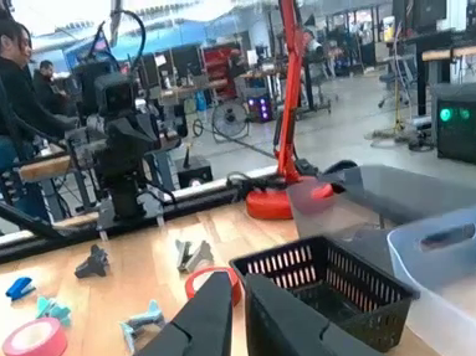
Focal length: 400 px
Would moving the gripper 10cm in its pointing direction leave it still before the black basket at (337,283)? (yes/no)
yes
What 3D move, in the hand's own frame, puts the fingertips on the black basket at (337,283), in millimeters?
130mm to the right, 153mm down, 277mm forward
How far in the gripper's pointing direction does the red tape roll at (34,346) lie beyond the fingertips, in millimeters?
roughly 245mm
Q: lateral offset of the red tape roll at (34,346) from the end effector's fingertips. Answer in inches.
7.2in to the left
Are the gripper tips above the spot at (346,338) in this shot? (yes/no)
yes
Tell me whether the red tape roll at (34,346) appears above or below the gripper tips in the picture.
below
